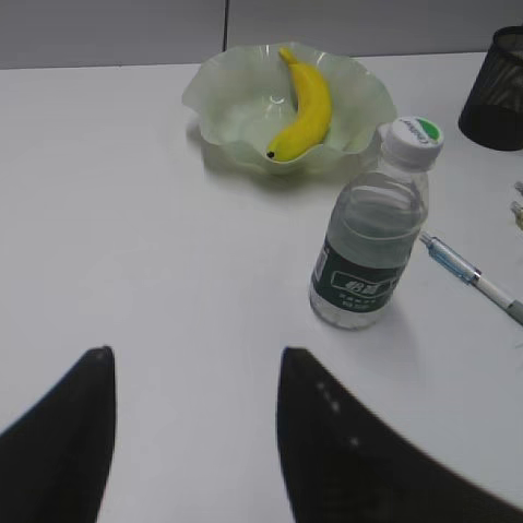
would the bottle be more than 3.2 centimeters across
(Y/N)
Y

